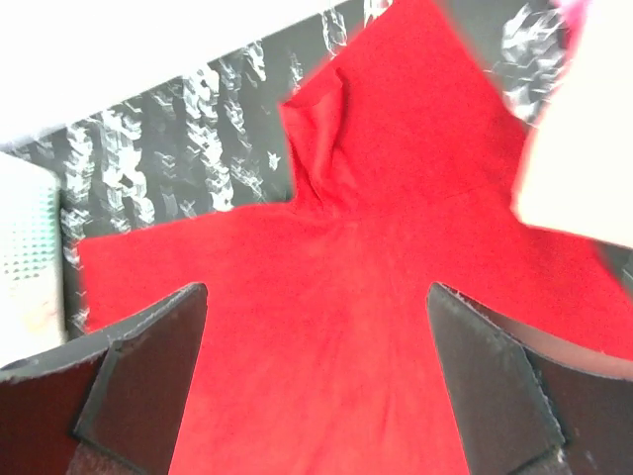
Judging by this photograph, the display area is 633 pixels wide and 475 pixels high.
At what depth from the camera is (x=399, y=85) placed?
1.102 feet

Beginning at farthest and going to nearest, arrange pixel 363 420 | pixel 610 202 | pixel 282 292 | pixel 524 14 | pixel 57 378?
pixel 282 292, pixel 363 420, pixel 524 14, pixel 610 202, pixel 57 378

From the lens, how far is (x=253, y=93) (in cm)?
41.2

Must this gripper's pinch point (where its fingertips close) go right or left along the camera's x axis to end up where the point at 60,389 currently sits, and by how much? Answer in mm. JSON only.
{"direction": "left", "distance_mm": 43}

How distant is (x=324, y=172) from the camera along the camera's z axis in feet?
1.196

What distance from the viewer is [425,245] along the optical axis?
334 mm

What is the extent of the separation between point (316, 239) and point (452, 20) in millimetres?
223

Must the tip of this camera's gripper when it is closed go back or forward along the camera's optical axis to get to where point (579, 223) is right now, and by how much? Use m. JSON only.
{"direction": "forward", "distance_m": 0.072}

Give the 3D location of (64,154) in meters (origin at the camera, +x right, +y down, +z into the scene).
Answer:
(-0.387, -0.131, 0.579)

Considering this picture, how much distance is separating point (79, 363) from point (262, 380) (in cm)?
37.0

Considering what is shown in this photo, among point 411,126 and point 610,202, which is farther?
point 411,126

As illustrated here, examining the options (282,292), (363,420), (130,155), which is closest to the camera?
(363,420)

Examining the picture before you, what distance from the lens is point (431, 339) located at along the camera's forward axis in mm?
336

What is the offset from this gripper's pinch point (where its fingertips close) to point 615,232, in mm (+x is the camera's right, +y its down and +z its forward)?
(169, -25, 67)

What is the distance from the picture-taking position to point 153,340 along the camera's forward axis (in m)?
0.102

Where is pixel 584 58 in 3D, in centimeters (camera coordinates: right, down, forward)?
(13.7, -9.5, 19.9)

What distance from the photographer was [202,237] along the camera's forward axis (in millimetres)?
455

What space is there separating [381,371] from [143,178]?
1.236ft

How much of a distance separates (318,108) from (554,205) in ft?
0.723

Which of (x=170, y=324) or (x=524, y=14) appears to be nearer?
(x=170, y=324)

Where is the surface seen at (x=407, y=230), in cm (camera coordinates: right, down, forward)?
(7.7, -1.0, 34.0)

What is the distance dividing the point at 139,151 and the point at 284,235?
0.812ft

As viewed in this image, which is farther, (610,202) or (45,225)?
(45,225)

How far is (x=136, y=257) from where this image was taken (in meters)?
0.510

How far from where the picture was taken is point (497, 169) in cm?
30.3

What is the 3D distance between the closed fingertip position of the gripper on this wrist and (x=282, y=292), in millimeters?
260

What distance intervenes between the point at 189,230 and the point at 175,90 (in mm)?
170
